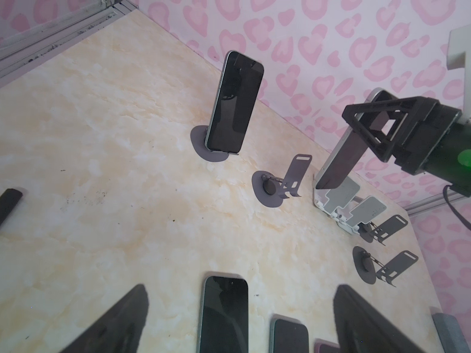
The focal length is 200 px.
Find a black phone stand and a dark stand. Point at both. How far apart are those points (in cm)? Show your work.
Black phone stand: pixel (267, 184), depth ≈ 43.9 cm
Dark stand: pixel (389, 270), depth ≈ 45.1 cm
Gap in the image plane ≈ 33.1 cm
Depth gap = 45.1 − 43.9 = 1.2 cm
Distance = √(gap in the image plane² + depth gap²) = √(33.1² + 1.2²) = 33.1 cm
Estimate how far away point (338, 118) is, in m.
0.626
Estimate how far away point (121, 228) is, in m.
0.262
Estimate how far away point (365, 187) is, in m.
0.706
